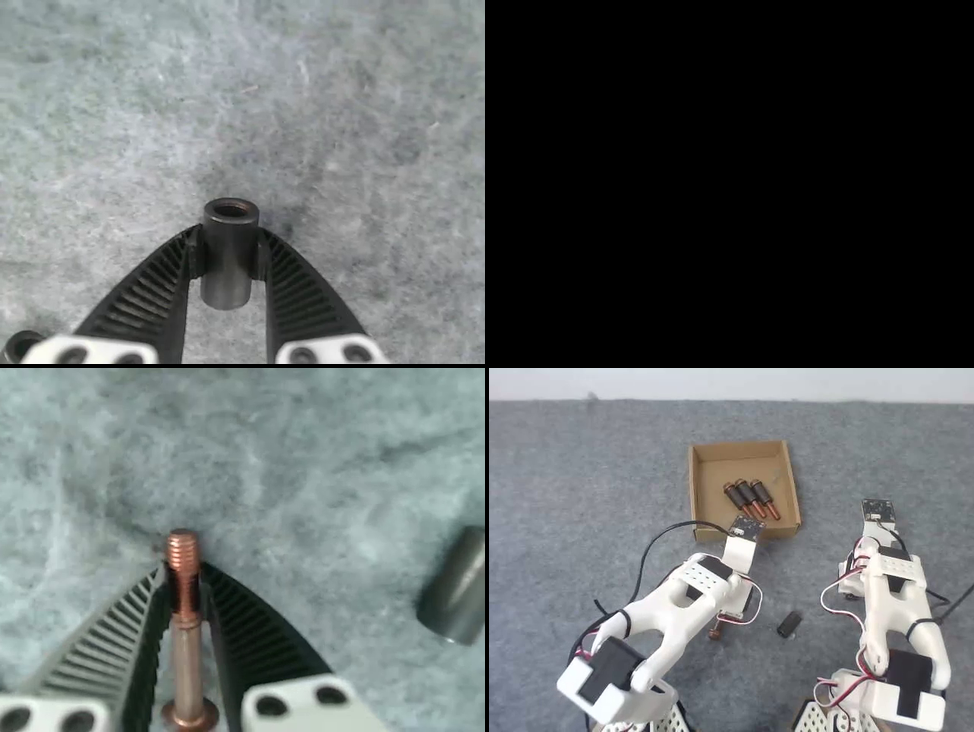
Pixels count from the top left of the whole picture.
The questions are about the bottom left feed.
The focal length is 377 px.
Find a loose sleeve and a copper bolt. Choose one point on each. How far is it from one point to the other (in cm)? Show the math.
Loose sleeve: at (456, 596), depth ≈ 11.5 cm
Copper bolt: at (181, 615), depth ≈ 11.5 cm
Difference in the image plane ≈ 8.3 cm
Depth difference = 11.5 - 11.5 = 0.0 cm
Distance = √(difference in the image plane² + depth difference²) = √(8.3² + 0.0²) = 8.3 cm
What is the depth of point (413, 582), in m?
0.125
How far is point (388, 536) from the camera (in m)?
0.120
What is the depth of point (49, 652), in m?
0.124
